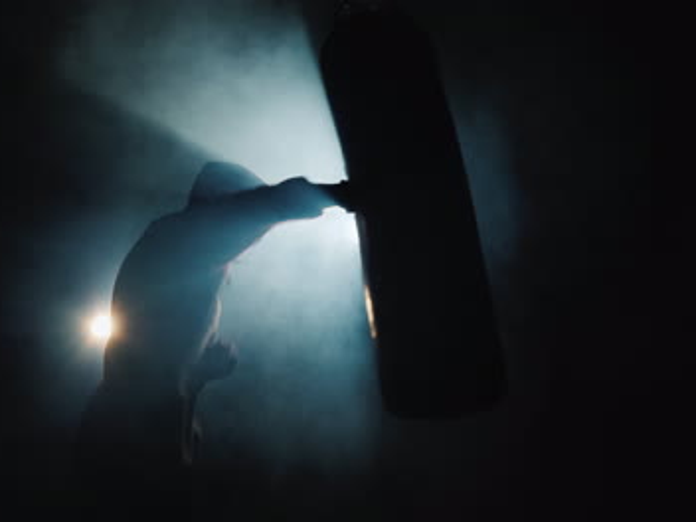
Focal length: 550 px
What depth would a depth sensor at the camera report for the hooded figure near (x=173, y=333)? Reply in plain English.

1.60 m, roughly.

